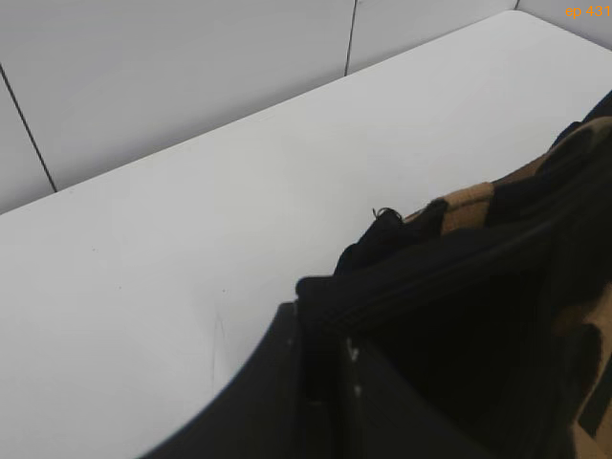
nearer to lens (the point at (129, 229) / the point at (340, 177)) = The point at (129, 229)
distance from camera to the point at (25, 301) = 37 centimeters
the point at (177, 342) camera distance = 36 centimeters
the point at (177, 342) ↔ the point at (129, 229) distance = 12 centimeters
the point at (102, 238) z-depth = 42 centimeters
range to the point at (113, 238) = 42 centimeters
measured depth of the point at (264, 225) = 44 centimeters
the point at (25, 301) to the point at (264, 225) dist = 20 centimeters
